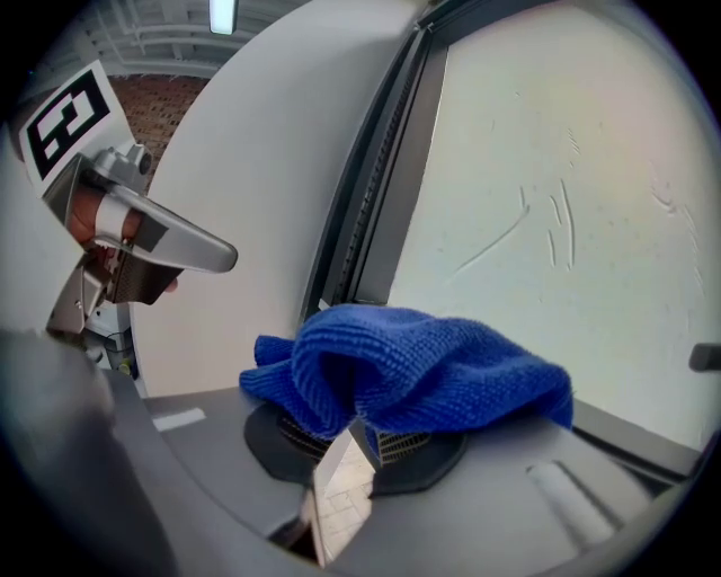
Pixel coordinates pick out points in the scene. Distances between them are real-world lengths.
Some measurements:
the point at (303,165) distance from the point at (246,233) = 0.138 metres
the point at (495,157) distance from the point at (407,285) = 0.191 metres
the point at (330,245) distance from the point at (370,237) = 0.068 metres
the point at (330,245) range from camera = 0.240 metres
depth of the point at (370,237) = 0.199 metres
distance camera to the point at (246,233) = 0.218 metres
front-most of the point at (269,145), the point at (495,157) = the point at (495,157)
